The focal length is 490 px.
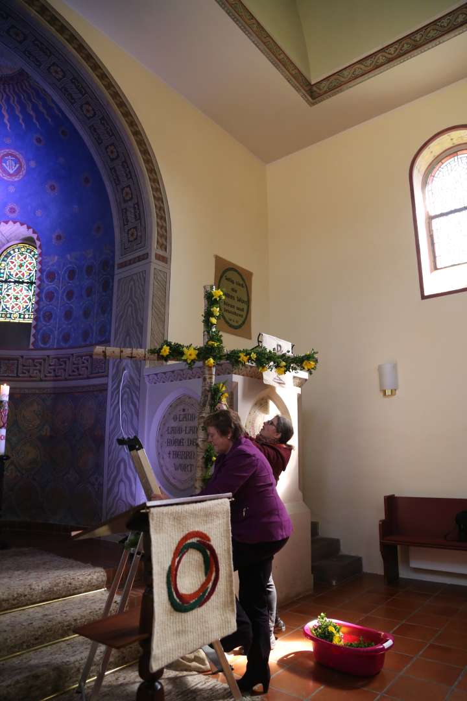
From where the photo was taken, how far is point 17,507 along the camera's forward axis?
21.0ft

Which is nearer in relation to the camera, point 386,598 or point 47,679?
point 47,679

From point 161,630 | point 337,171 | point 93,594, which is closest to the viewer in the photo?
point 161,630

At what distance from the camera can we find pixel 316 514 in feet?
22.2

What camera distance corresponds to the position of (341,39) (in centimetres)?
673

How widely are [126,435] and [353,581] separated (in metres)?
3.11

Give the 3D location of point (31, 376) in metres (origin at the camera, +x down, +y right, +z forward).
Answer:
(0.36, -2.74, 6.67)

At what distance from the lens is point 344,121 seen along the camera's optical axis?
24.5 feet

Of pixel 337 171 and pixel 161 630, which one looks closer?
pixel 161 630

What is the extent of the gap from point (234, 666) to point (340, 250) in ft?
18.5

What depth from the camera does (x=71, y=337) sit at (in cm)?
671

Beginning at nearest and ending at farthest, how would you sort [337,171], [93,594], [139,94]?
[93,594], [139,94], [337,171]

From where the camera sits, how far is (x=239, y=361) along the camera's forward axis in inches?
172

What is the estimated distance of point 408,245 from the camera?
6664 millimetres

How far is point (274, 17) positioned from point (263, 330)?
4284mm

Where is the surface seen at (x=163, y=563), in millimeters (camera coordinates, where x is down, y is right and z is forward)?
(906, -296, 2094)

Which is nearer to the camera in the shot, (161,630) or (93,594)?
(161,630)

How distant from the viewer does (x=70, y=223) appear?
704 cm

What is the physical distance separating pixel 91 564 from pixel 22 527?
2643mm

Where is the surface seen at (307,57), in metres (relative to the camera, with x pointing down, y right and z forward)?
(-4.22, 1.06, 7.09)

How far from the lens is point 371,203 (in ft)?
23.4

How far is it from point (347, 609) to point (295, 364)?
2.33m

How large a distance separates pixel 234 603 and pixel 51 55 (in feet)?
19.5
